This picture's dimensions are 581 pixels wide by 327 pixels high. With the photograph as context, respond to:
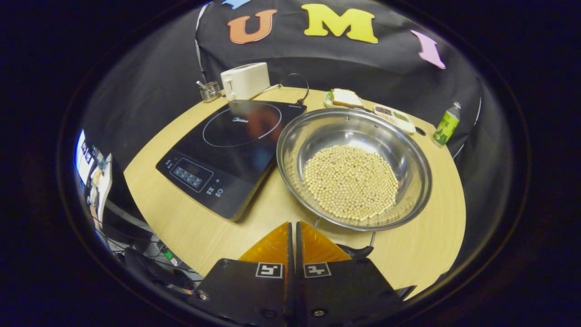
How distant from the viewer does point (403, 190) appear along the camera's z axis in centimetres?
20.2

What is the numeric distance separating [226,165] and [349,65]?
2.406ft

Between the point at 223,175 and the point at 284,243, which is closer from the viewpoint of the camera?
the point at 284,243

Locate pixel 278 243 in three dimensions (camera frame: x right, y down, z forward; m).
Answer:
(-0.011, 0.069, 0.103)

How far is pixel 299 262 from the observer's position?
0.078 meters

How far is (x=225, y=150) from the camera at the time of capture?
0.249m

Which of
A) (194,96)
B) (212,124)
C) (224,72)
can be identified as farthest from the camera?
(194,96)

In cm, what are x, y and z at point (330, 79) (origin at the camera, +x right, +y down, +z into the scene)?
(19.8, -50.8, 60.5)

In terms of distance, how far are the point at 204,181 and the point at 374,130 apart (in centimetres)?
35.7

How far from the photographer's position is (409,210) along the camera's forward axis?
0.153 metres

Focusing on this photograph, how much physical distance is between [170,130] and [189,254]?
51.7 cm

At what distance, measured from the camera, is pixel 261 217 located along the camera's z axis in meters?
0.218

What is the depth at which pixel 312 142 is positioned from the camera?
0.289 meters

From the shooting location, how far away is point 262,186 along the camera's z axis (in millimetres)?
257

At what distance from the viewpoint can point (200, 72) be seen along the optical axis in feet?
1.799

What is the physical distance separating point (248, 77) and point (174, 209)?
538mm

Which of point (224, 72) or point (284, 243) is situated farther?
point (224, 72)

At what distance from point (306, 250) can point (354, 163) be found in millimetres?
223

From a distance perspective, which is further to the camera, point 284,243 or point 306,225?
point 306,225

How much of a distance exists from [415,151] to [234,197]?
334 millimetres

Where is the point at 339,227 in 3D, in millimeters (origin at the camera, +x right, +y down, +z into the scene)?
(75, 106, 201)

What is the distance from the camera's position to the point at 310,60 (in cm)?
54.3

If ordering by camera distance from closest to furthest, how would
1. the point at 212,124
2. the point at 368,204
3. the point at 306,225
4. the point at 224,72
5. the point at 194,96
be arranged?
the point at 306,225 < the point at 368,204 < the point at 212,124 < the point at 224,72 < the point at 194,96
